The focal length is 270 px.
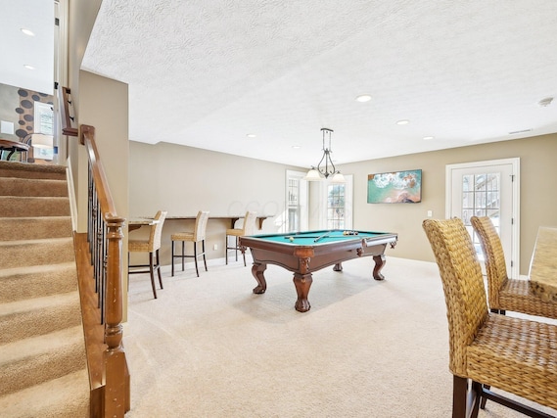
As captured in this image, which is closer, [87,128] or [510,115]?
[87,128]

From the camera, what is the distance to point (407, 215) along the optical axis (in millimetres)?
5925

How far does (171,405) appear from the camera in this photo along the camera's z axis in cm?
155

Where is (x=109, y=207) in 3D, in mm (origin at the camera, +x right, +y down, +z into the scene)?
(-947, -11, 1549)

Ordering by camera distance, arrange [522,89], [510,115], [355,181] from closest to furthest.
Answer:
1. [522,89]
2. [510,115]
3. [355,181]

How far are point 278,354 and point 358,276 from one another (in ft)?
8.84

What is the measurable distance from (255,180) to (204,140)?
1.88 meters

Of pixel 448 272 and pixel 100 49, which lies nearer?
pixel 448 272

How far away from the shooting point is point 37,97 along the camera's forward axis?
5803 millimetres

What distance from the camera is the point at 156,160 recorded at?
511 cm

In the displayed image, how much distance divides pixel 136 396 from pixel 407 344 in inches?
79.4

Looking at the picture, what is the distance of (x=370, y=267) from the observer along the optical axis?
503cm

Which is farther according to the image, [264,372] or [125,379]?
[264,372]

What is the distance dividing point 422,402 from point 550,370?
91 centimetres

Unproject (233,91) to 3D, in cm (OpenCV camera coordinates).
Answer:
(-46, -121, 280)

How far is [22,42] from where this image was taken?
4137mm

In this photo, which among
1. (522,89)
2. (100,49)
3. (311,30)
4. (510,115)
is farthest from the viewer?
(510,115)

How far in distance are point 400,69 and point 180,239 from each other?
3822 mm

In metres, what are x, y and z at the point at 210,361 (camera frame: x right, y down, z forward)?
(-0.49, 1.11, 1.99)

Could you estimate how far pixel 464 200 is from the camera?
5.10 metres

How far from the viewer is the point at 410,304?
3130 mm

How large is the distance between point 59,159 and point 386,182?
614 centimetres

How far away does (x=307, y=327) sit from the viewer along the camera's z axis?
2542 mm
